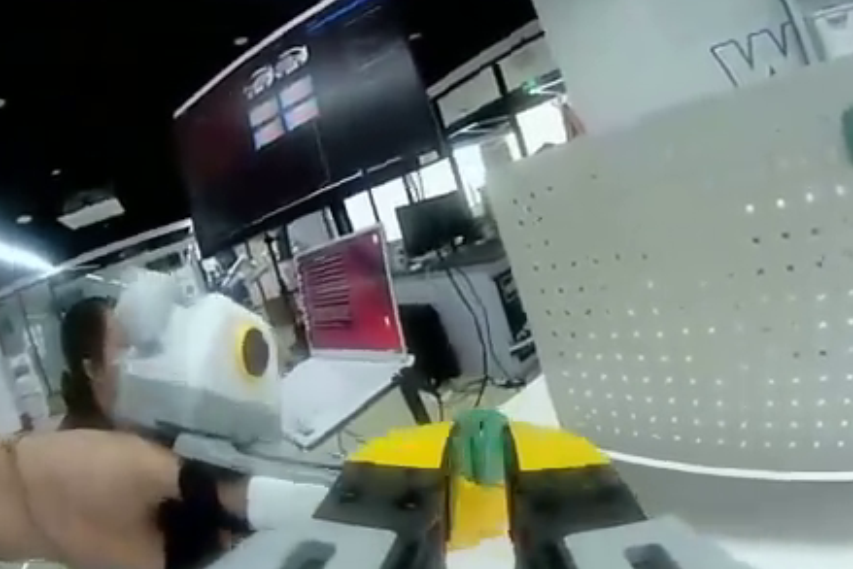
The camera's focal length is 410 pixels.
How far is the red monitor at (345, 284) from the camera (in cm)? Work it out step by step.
Physical span ≈ 22.6 cm
Edges: (338, 240), (357, 351)
Span in pixels = sqrt((357 - 338)^2 + (351 - 240)^2) = 113 px
Depth = focal length * physical span / span in pixels = 410 * 22.6 / 113 = 82.0 cm
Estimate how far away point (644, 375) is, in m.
0.370
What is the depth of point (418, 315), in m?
2.674
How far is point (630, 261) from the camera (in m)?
0.351
